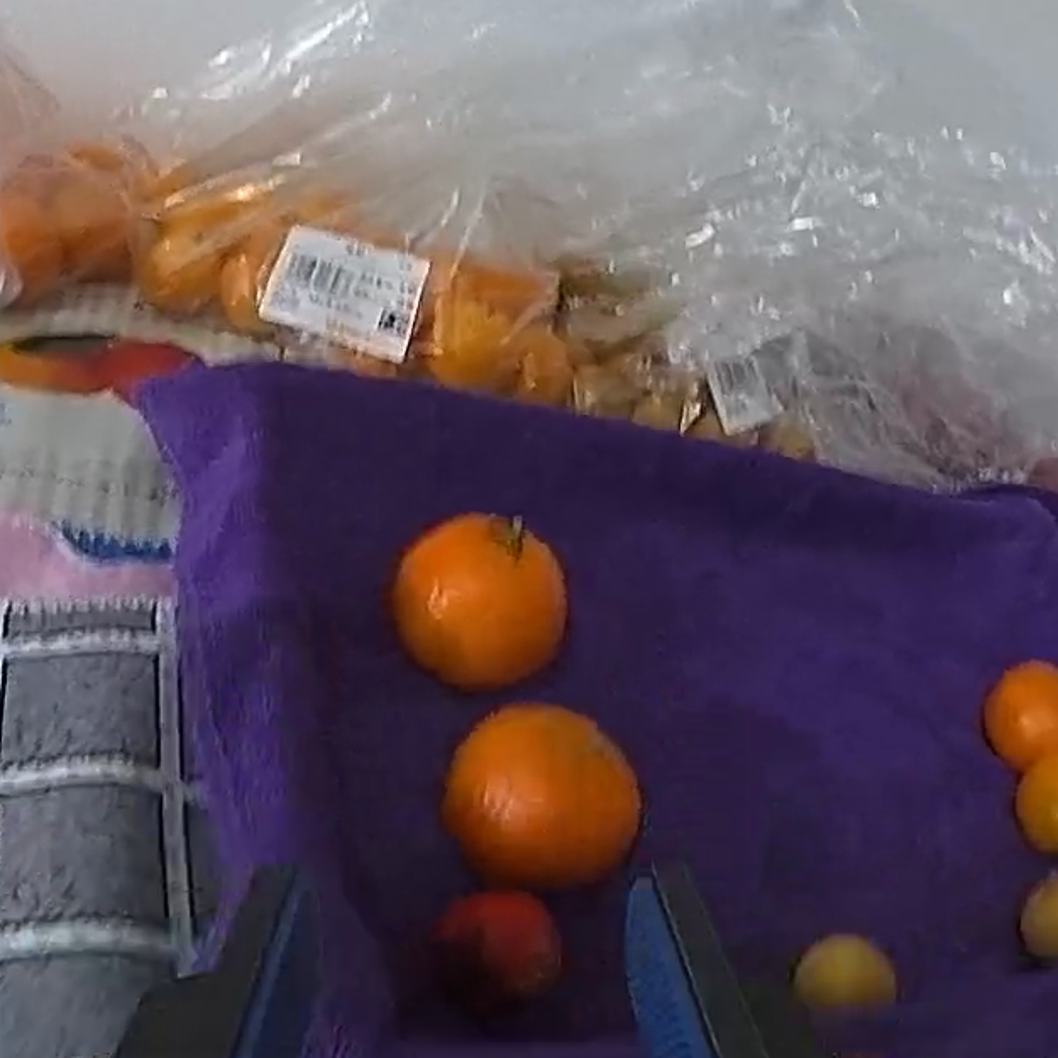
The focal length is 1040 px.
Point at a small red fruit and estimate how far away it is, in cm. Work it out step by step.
Pixel: (503, 955)
Opposite edges: (441, 963), (559, 932)
Size in pixels = sqrt((559 - 441)**2 + (963 - 932)**2) = 122 px
Actual size ~ 2.3 cm
Depth = focal length * actual size / size in pixels = 1040 * 2.3 / 122 = 19.6 cm
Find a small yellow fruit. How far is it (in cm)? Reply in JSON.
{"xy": [842, 972], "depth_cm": 20.8}
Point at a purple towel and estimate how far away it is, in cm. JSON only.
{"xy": [786, 642], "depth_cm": 32.3}
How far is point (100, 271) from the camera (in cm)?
35.8
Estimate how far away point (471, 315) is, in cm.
35.7
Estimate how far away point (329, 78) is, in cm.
33.0
